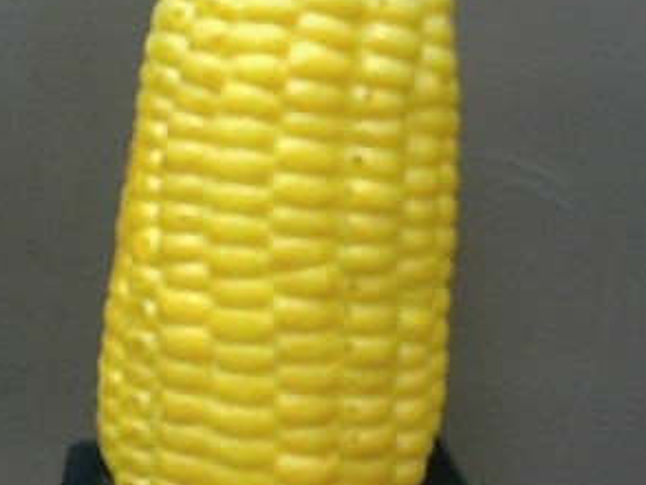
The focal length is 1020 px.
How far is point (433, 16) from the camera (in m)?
0.119
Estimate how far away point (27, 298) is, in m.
0.180
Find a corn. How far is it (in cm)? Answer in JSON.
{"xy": [272, 360], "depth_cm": 11.8}
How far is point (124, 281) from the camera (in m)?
0.128
